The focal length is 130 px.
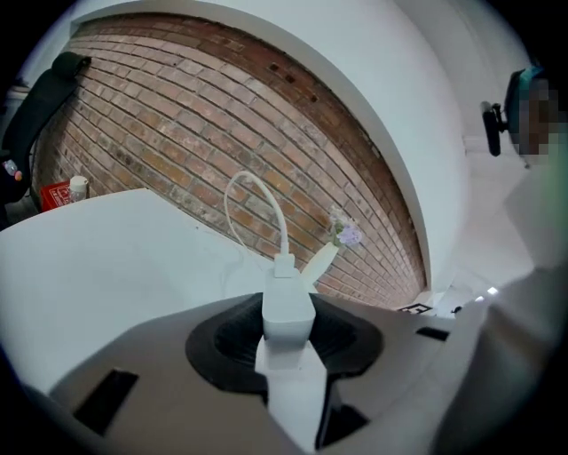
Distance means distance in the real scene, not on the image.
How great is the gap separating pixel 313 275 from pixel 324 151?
498 mm

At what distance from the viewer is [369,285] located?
864mm

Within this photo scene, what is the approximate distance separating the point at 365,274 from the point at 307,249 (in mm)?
526

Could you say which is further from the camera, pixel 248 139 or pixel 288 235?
pixel 288 235

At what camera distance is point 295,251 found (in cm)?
58.3

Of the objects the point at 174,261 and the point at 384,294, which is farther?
the point at 384,294

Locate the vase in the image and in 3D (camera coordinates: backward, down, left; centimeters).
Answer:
(324, 259), at (-51.3, 12.8, -16.1)

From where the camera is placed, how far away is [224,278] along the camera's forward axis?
295mm

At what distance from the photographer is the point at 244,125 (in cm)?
38.1

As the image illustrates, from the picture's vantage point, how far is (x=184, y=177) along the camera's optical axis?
1.257 ft

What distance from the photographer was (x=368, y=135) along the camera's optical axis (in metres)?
0.494

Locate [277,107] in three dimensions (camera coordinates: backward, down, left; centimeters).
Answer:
(-38.4, -42.3, 2.3)

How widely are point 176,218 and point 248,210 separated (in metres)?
0.242

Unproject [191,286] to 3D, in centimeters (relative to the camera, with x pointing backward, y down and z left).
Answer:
(-21.3, 11.3, 17.6)

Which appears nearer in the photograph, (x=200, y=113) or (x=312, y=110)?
(x=200, y=113)

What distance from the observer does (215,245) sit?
1.265ft

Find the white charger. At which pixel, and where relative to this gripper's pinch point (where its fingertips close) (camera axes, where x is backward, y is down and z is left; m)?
(286, 312), offset (0.039, -0.003, 0.007)

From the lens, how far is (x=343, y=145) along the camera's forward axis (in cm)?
48.4

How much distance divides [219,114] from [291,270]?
0.529 meters

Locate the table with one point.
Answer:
[107, 259]
